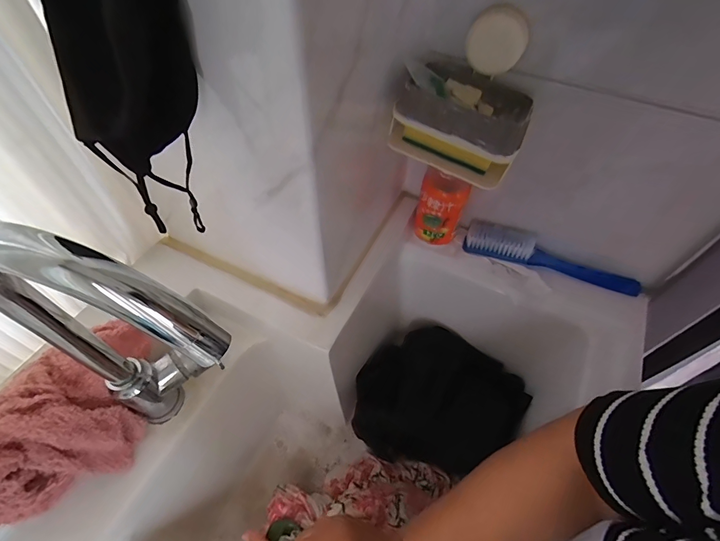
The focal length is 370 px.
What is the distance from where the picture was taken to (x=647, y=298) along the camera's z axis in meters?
0.504

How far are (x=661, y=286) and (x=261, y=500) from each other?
0.606 m

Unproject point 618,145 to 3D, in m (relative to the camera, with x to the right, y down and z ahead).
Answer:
(0.274, -0.132, 0.397)

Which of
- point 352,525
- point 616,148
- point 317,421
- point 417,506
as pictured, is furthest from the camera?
point 317,421

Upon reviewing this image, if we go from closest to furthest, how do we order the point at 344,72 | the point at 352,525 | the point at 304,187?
the point at 344,72
the point at 304,187
the point at 352,525

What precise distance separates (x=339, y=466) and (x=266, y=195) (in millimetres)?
413

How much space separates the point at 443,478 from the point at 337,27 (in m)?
0.551

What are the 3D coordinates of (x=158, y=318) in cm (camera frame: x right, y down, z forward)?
(-9.6, 2.3, 17.8)

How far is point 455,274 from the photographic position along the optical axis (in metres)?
0.543

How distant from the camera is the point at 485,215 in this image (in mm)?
541

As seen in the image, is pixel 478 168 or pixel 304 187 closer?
pixel 304 187

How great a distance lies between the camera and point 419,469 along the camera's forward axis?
0.533 m

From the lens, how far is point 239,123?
29.7cm

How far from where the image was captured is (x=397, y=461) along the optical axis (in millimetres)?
540

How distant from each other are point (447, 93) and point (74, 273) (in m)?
0.365

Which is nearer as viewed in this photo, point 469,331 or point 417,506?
point 417,506

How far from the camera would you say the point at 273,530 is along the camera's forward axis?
0.407 meters

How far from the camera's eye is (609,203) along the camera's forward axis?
0.452 metres

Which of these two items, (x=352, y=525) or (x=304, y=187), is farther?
(x=352, y=525)

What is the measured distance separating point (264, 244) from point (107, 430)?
0.239m

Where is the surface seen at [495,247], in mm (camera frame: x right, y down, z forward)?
(189, -33, 522)

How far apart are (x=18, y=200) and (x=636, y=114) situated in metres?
0.637

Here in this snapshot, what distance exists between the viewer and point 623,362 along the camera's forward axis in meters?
0.487
